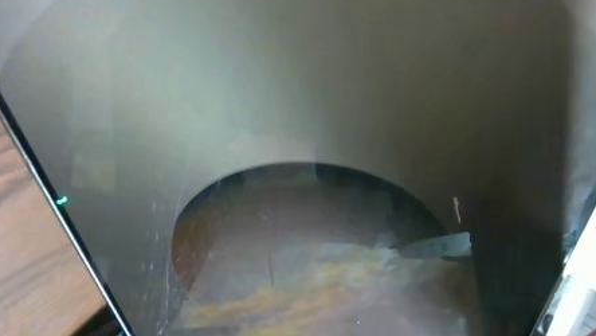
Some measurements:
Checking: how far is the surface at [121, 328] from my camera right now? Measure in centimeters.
8.3 cm, roughly.
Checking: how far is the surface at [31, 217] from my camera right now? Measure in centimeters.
21.6 cm, roughly.
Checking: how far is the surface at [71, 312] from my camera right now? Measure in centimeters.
31.6 cm, roughly.
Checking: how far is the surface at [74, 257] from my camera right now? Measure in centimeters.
27.5 cm, roughly.
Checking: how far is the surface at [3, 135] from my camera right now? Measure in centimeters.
17.3 cm, roughly.
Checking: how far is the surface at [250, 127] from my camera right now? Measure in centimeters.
6.6 cm, roughly.
